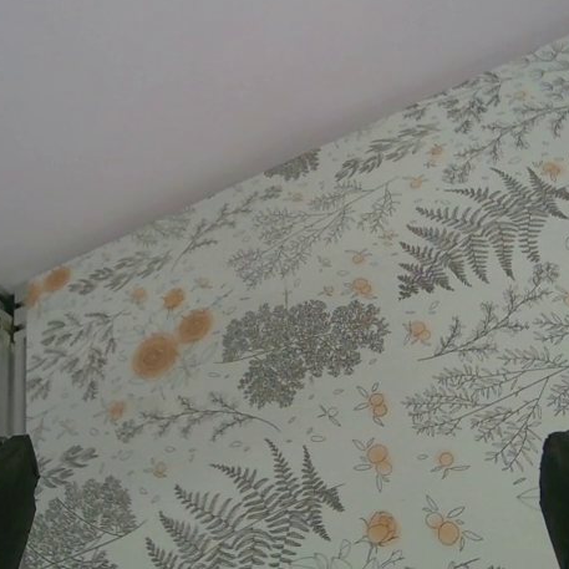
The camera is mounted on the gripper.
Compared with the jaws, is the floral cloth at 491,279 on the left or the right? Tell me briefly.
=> Pretty sure it's right.
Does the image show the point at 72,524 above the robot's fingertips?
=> No.
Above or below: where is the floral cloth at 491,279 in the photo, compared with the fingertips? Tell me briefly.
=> In the photo, the floral cloth at 491,279 is above the fingertips.
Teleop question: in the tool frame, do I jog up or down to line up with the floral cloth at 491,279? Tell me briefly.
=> It's down.
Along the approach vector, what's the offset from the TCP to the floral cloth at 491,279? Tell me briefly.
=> Around 0.284 meters to go.
